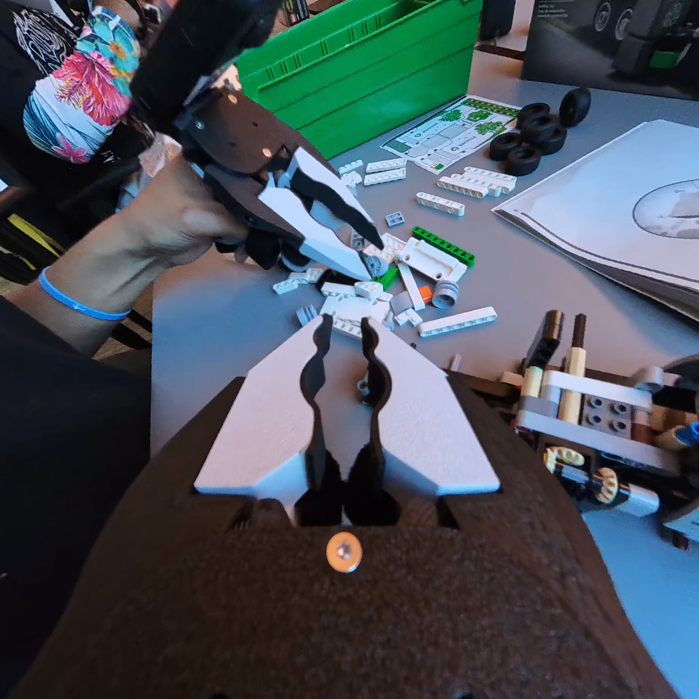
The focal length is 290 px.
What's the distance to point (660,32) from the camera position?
0.271 m

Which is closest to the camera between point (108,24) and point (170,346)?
point (170,346)

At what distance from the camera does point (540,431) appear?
0.127 m

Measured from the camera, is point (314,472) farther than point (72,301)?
no

